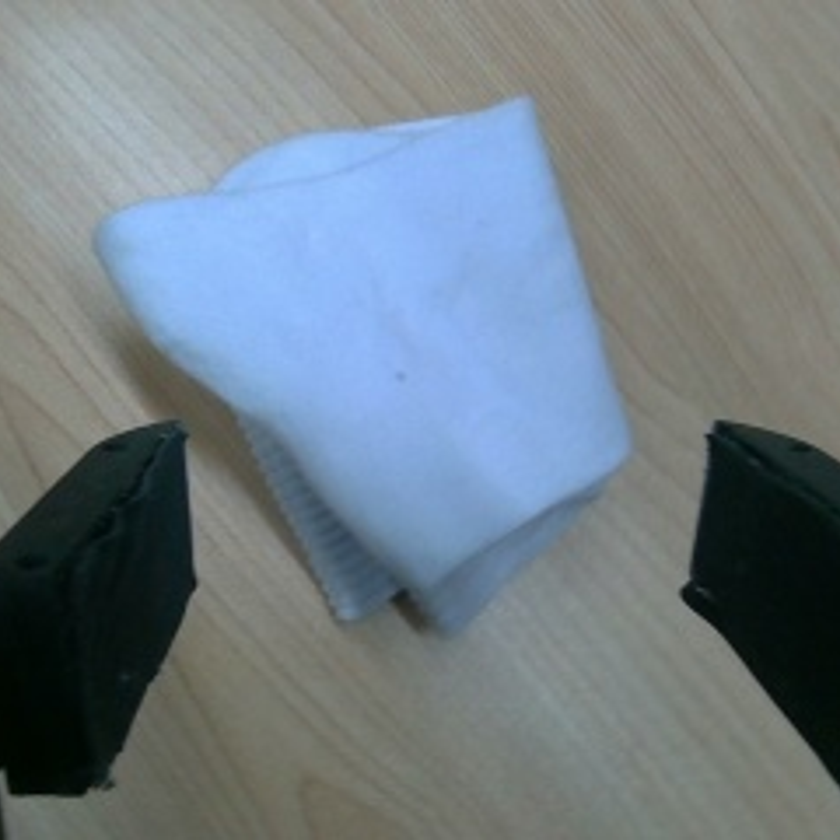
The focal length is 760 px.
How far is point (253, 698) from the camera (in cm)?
16.3
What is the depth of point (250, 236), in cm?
14.7
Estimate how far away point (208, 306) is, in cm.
14.2
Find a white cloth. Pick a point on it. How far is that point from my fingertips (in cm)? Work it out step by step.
Where the fingertips would meet: pixel (440, 463), depth ≈ 11.2 cm
White cloth: pixel (351, 288), depth ≈ 15.0 cm
Ahead = object depth - fingertip depth = 15.0 - 11.2 = 3.8 cm
Right of the fingertips ≈ -1.4 cm
Down from the fingertips ≈ -3.2 cm
Distance = √(ahead² + right² + down²) = √(3.8² + (-1.4)² + (-3.2)²) = 5.2 cm
